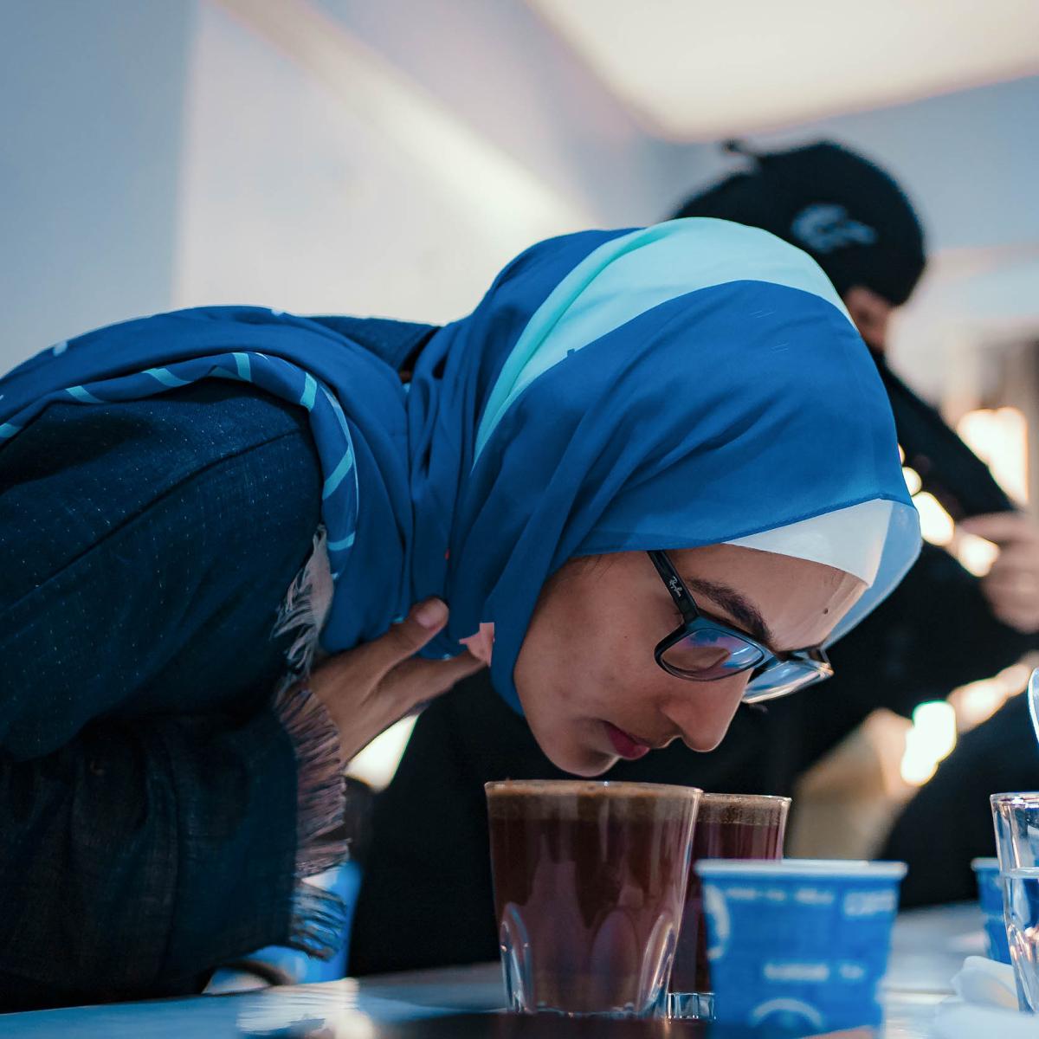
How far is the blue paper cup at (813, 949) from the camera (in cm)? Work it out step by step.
Edge pixels: (695, 872), (905, 872)
Physical span: about 8.6 cm
Span in the image = 905 - 695 = 210 px
Focal length: about 1270 px
Depth = focal length * physical span / span in the image = 1270 * 8.6 / 210 = 52.0 cm
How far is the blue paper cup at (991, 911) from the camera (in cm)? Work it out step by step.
Edge pixels: (984, 857), (1002, 963)
Physical span: about 6.8 cm
Span in the image = sqrt((1002 - 984)^2 + (963 - 857)^2) = 108 px
Depth = focal length * physical span / span in the image = 1270 * 6.8 / 108 = 80.0 cm
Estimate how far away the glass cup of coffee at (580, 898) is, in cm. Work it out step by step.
Edge pixels: (592, 781), (592, 1017)
Physical span: about 10.5 cm
Span in the image = 1017 - 781 = 236 px
Depth = focal length * physical span / span in the image = 1270 * 10.5 / 236 = 56.5 cm
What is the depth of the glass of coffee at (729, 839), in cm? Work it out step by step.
Edge pixels: (744, 795), (709, 1019)
Physical span: about 11.9 cm
Span in the image = sqrt((744 - 709)^2 + (1019 - 795)^2) = 227 px
Depth = focal length * physical span / span in the image = 1270 * 11.9 / 227 = 66.6 cm
